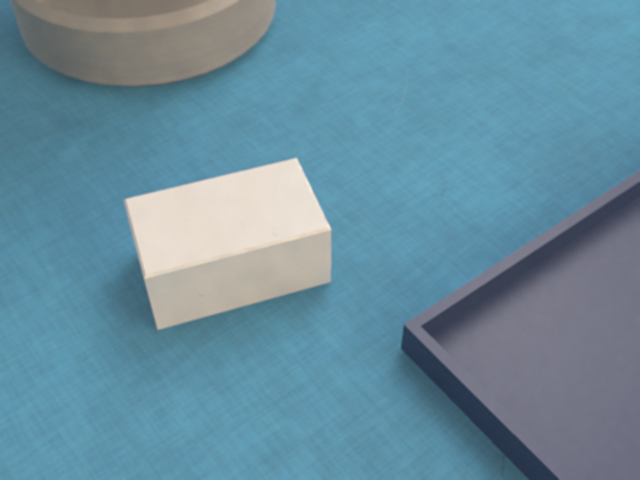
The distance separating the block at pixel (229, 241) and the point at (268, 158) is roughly 3.0 in.
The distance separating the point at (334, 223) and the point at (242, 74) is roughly 3.9 in.
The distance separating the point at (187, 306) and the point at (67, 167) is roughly 3.8 in.
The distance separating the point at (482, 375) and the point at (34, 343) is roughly 5.8 in.
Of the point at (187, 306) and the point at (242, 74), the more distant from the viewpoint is the point at (242, 74).
